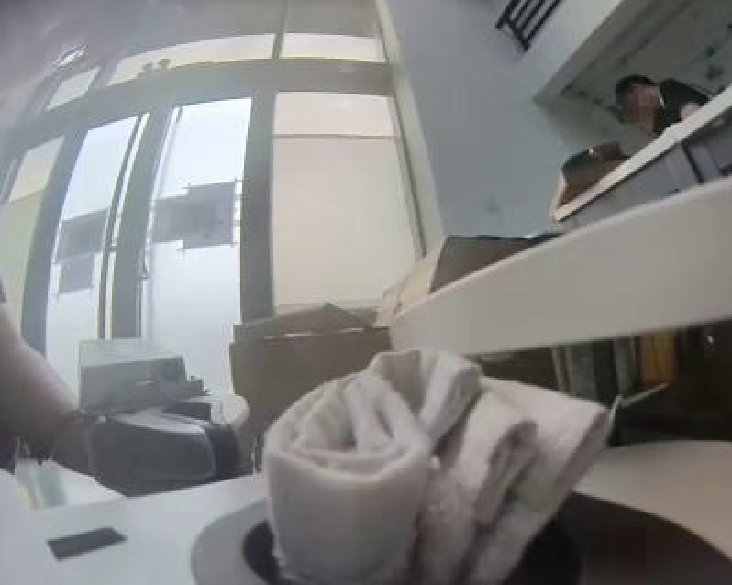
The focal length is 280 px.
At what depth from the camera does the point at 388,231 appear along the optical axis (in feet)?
5.702

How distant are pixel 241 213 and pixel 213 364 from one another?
88.7 centimetres

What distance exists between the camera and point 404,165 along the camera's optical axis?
1876mm

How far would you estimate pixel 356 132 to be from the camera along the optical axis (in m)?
1.949

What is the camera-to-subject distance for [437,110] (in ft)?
5.542

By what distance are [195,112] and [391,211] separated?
1.687 metres

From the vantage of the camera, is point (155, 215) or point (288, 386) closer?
point (288, 386)

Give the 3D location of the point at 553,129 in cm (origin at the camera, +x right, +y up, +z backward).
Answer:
(153.9, 142.5, -189.7)

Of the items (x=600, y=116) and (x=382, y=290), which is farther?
(x=600, y=116)

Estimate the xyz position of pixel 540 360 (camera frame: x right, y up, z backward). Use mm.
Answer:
(419, -158, -579)

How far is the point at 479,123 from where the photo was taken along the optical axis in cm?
172.6

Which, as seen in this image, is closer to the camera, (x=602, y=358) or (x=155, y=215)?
(x=602, y=358)

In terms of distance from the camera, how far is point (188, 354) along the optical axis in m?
1.359

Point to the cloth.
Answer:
[419,466]

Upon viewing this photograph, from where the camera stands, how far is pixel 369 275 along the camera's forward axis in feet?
5.385

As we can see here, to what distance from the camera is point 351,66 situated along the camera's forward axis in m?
2.089

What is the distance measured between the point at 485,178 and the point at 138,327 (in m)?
2.223

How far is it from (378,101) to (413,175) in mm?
864
